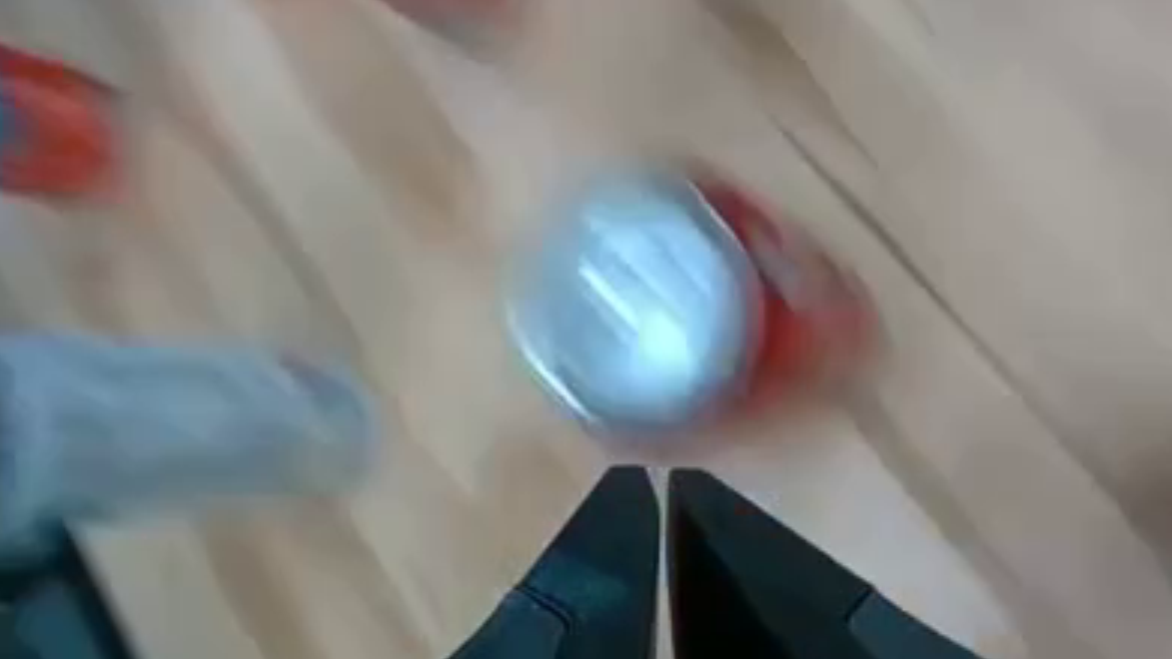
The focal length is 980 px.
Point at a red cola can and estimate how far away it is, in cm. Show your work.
Location: (687, 310)
Opposite edges: (562, 213), (777, 400)
Size in pixels = √((777 − 562)² + (400 − 213)²) = 285 px
Physical size ≈ 6.3 cm
Depth = focal length × physical size ÷ size in pixels = 980 × 6.3 ÷ 285 = 21.7 cm
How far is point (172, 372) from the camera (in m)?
0.30
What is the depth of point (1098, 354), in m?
0.27
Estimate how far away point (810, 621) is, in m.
0.07
